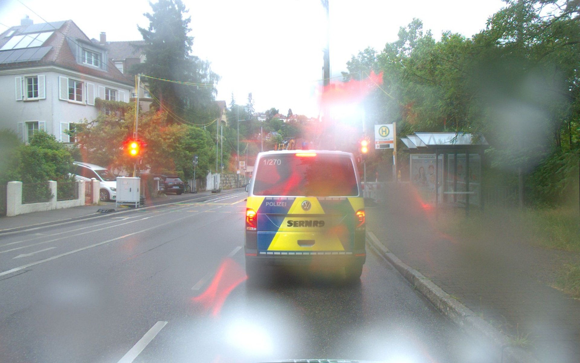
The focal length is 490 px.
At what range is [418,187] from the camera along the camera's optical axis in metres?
19.1

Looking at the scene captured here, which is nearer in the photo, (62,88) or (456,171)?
(456,171)

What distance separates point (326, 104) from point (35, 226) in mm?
46109

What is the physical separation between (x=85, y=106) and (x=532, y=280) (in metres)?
35.8

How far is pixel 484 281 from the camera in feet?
22.1

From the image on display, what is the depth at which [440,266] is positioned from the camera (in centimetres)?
812

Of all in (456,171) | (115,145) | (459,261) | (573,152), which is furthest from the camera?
(115,145)

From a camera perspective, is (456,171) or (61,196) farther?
(61,196)

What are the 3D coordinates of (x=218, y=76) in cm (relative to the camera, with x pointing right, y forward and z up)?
(-1000, 6404, 1280)

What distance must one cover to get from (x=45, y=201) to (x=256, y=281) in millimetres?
15100

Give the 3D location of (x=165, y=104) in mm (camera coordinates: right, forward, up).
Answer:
(-13737, 51757, 7512)

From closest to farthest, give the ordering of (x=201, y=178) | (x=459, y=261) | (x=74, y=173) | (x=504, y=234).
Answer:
(x=459, y=261), (x=504, y=234), (x=74, y=173), (x=201, y=178)

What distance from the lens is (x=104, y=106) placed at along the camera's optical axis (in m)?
37.3

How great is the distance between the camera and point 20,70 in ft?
112

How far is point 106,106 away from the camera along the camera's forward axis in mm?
37389

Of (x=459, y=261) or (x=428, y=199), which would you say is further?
(x=428, y=199)

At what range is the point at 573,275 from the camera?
598 cm

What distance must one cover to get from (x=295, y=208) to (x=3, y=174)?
14.4m

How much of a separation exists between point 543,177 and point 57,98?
101 feet

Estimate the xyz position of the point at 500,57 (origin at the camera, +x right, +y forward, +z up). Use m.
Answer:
(5.22, 12.38, 2.91)

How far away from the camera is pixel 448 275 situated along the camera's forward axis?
7.19 metres

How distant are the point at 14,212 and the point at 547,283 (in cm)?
1692

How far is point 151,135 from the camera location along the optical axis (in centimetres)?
2803
